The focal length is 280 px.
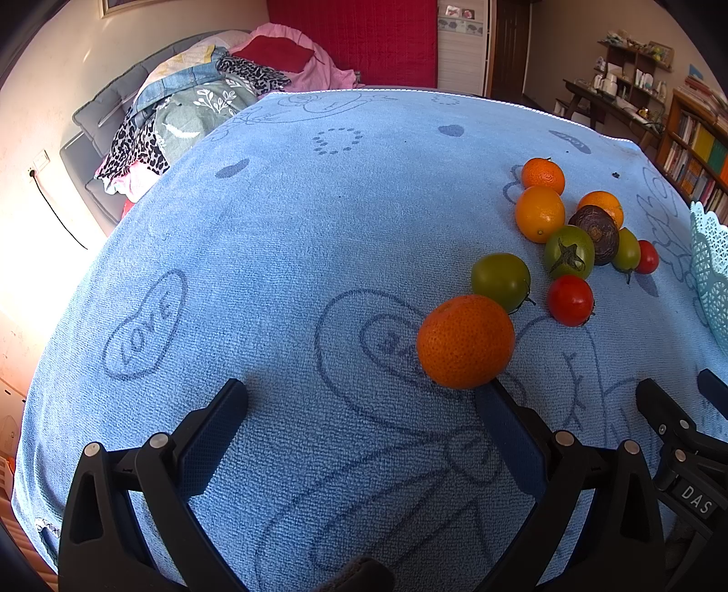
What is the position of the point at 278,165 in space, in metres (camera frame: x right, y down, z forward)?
(-0.073, -0.119, 0.221)

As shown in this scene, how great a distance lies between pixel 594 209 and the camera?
0.13 m

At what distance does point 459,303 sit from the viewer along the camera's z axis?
9.9 cm

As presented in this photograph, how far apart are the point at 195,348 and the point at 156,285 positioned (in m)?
0.07

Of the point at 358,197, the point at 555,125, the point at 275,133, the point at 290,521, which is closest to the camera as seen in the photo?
the point at 290,521

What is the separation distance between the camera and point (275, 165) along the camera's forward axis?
8.72 inches

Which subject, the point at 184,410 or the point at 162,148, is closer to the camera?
the point at 184,410

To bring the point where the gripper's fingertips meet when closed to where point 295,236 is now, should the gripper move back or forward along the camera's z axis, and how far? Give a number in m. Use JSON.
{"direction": "forward", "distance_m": 0.033}

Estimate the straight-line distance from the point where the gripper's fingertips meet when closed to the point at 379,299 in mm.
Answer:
37

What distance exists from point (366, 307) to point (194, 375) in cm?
9.1

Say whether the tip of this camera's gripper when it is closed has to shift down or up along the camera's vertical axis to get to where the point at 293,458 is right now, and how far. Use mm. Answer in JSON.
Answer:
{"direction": "down", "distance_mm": 26}

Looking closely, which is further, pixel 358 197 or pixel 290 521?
pixel 358 197

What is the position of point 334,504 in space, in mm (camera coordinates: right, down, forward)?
(-10, 76, 84)

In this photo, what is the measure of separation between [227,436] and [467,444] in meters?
0.09

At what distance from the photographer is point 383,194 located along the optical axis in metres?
0.19

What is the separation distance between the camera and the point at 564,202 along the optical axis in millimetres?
184

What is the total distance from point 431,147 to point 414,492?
0.27 m

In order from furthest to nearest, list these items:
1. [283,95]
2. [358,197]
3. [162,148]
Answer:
[162,148] > [283,95] > [358,197]

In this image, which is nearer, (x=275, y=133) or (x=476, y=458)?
(x=476, y=458)

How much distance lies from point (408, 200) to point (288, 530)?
0.20 meters

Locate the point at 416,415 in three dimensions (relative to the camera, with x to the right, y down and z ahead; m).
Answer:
(0.022, 0.046, 0.105)

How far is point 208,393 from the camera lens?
0.11 metres

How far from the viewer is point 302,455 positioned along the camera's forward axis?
9.5 cm

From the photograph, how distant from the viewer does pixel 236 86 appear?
0.72m

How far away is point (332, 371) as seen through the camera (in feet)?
0.38

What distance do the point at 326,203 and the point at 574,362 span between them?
180 millimetres

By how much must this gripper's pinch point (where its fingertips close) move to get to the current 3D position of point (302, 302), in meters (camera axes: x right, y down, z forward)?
(-0.029, -0.034, 0.006)
